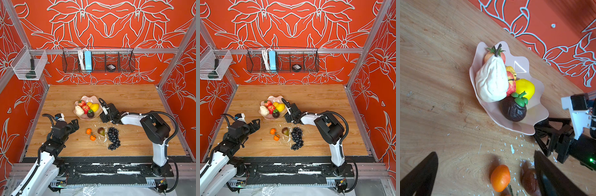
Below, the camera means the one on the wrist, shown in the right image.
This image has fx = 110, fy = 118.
Prompt: The pale pink fruit bowl at (521, 65) relative to the end effector axis, up/down, as seen from the wrist camera? (in centimetres)
Response: Go 0.5 cm up.

Prompt: Forward distance along the gripper's pointing direction, fingertips to the pale pink fruit bowl at (521, 65)? (in centimetres)
Response: Roughly 30.2 cm ahead of the tips.

